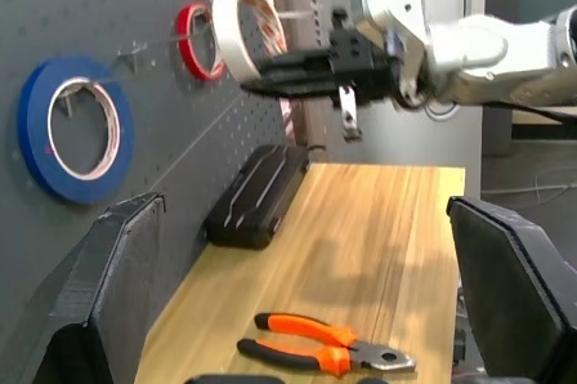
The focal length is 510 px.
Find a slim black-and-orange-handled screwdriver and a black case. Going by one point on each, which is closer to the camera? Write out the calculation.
Slim black-and-orange-handled screwdriver: pixel (343, 352), depth ≈ 42.7 cm
Black case: pixel (245, 217), depth ≈ 60.5 cm
Depths: 42.7 < 60.5
Answer: slim black-and-orange-handled screwdriver
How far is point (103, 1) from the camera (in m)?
0.438
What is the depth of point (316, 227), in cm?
61.6
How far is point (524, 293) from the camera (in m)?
0.089
